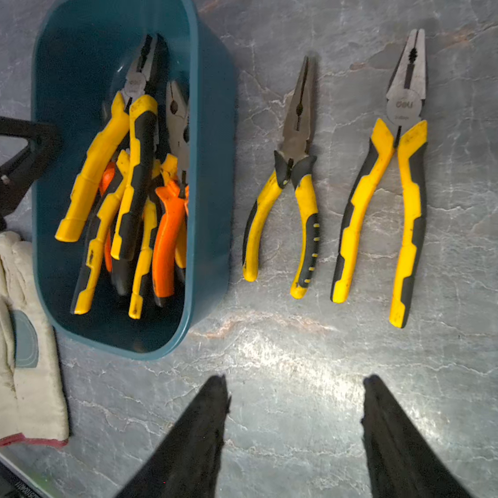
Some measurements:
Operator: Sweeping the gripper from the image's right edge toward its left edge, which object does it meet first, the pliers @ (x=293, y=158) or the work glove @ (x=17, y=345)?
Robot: the pliers
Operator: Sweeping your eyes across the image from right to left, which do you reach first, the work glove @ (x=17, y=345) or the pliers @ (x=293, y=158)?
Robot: the pliers
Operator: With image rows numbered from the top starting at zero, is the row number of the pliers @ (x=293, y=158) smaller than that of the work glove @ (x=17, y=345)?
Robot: yes
